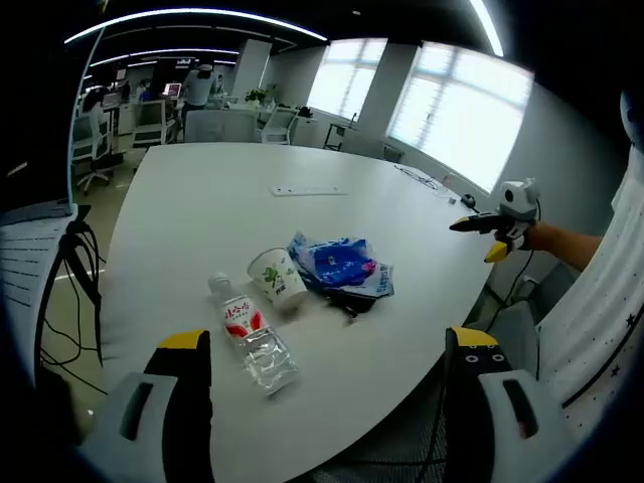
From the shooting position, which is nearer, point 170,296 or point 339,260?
point 170,296

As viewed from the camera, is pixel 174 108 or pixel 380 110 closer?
pixel 174 108

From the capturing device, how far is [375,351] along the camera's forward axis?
292mm

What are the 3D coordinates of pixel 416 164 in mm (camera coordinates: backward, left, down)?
(-2564, -1190, -1007)

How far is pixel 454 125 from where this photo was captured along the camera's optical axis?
2.042 metres

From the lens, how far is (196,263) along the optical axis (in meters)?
0.319

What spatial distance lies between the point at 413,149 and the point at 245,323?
2969mm

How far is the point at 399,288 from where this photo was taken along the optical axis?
1.423 ft

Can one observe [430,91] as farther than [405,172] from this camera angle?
Yes

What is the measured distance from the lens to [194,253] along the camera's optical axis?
33.4cm

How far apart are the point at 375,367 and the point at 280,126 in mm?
2799

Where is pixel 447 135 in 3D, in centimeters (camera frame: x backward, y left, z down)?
(-216.1, -152.6, -132.7)

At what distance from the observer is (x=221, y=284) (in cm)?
26.2

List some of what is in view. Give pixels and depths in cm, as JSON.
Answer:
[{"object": "white worktop", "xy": [201, 201], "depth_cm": 46.2}, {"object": "white strip", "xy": [309, 190], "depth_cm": 69.2}]

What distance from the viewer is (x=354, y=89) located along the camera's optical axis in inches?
121.88

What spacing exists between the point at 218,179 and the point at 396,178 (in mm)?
1072

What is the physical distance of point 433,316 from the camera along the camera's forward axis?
38.7 centimetres

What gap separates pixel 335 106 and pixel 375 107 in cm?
107.7
